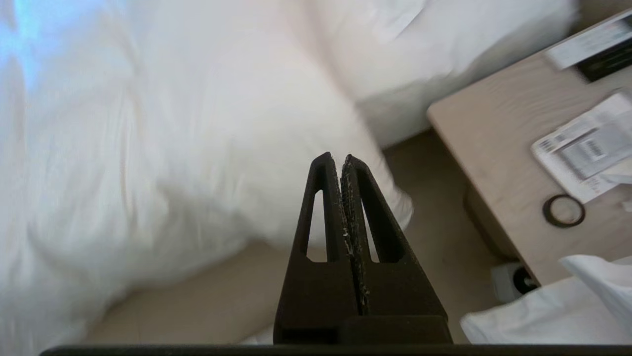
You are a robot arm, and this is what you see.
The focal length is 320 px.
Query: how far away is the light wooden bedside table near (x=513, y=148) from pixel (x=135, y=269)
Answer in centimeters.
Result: 85
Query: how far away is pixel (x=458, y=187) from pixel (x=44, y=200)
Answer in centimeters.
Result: 114
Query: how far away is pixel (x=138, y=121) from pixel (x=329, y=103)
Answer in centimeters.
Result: 43
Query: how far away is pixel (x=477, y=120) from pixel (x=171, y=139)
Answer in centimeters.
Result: 61
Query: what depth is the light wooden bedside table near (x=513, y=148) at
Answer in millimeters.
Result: 593
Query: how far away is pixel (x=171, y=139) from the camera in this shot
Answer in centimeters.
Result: 63
